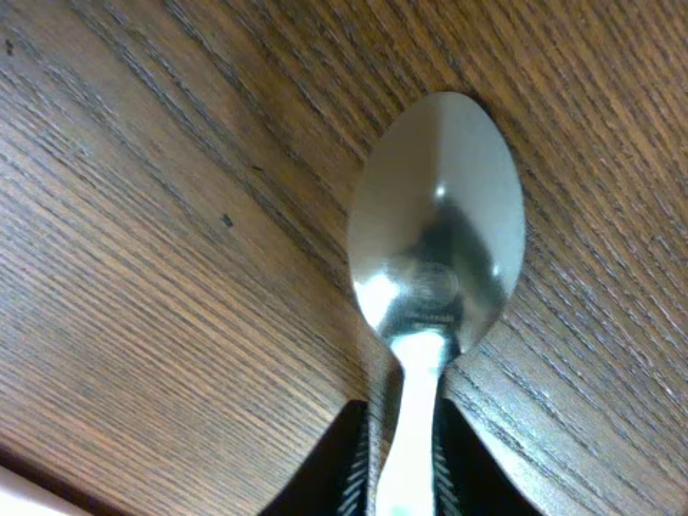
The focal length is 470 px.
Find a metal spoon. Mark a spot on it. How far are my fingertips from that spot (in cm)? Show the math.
Where the fingertips would meet: pixel (399, 423), depth: about 9.5 cm
Metal spoon: pixel (436, 221), depth: about 7.9 cm
Forward = object depth - fingertip depth = 7.9 - 9.5 = -1.6 cm
Right of the fingertips: about 0.6 cm
Down from the fingertips: about -4.0 cm
Total distance = sqrt(forward^2 + right^2 + down^2) = sqrt((-1.6)^2 + 0.6^2 + (-4.0)^2) = 4.3 cm
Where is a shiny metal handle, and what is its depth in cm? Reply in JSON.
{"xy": [407, 475], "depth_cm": 10.1}
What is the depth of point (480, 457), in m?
0.067
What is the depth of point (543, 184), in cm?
8.2
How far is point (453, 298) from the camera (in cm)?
8.4
